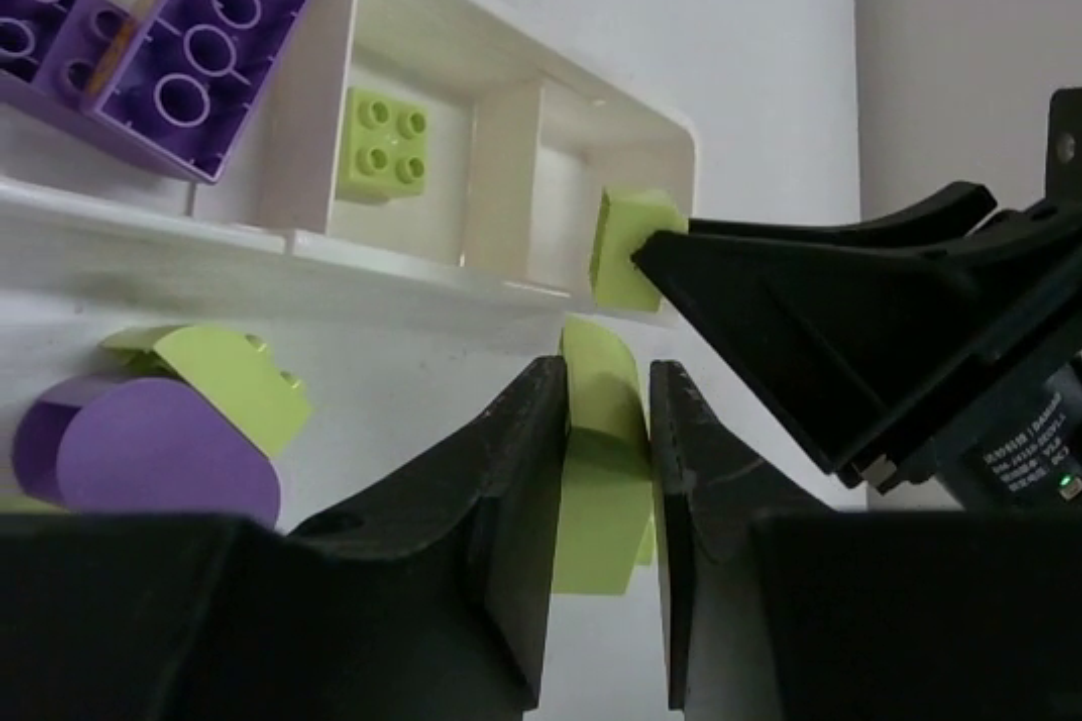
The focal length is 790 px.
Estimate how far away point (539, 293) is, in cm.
27.5
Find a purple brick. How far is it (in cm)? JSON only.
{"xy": [182, 77], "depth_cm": 19.5}
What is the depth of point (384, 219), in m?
0.29
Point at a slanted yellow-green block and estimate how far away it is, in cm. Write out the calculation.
Location: (227, 364)
Edges: (153, 327), (303, 422)
Size in pixels = √((303 - 153)² + (422 - 327)²) = 178 px
True size ≈ 4.8 cm
Distance = focal length · true size / size in pixels = 790 · 4.8 / 178 = 21.3 cm
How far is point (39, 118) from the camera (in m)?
0.20
